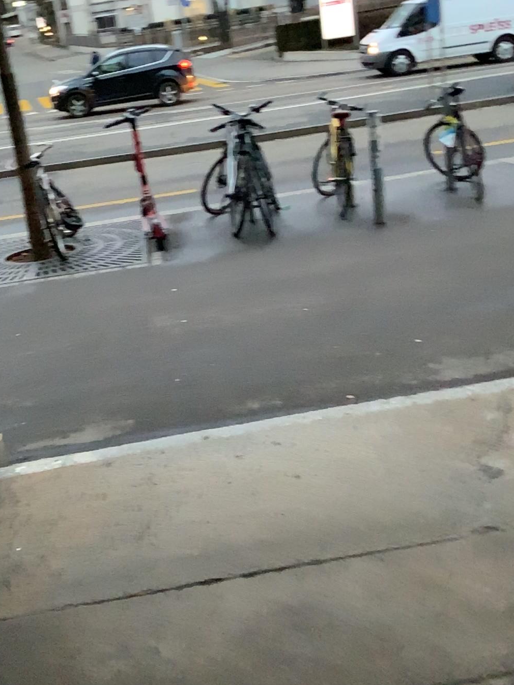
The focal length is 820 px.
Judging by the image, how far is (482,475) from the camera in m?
2.64

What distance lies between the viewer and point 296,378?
4101 mm

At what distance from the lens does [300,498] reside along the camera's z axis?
2646mm

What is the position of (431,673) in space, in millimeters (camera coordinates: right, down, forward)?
(392, 744, 1888)

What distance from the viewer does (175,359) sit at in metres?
4.53

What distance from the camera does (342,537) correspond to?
2415 millimetres

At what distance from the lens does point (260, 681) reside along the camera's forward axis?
75.6 inches

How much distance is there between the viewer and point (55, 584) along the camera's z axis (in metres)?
2.37

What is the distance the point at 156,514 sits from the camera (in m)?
2.67

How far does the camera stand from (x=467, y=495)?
8.34 ft

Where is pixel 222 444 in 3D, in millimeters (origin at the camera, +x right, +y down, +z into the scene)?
(-130, 380, 3068)

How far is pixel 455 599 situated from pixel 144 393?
2.31 m

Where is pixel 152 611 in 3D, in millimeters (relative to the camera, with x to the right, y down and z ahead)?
(-281, 721, 2208)

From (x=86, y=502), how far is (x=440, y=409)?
1335 millimetres
